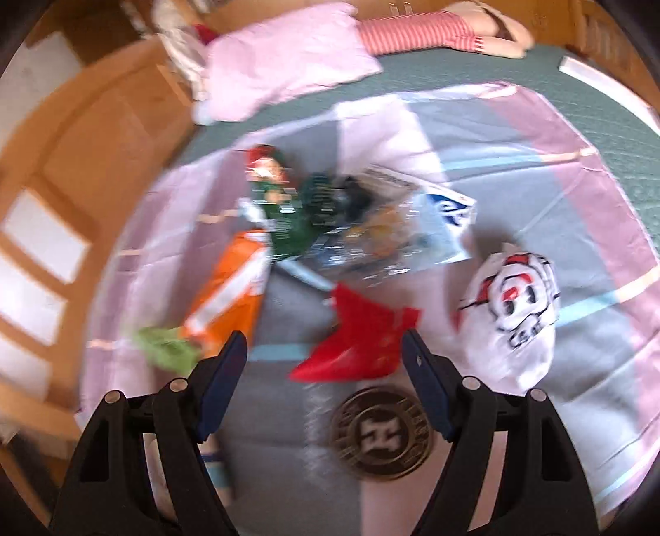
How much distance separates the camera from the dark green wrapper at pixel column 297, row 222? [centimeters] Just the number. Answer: 24.3
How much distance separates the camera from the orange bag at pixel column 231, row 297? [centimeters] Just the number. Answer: 22.6
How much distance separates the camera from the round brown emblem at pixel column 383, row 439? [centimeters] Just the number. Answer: 15.4
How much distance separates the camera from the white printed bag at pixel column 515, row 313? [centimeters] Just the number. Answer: 11.9
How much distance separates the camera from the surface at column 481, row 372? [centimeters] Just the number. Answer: 14.1
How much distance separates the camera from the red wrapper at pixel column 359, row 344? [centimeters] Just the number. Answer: 16.7
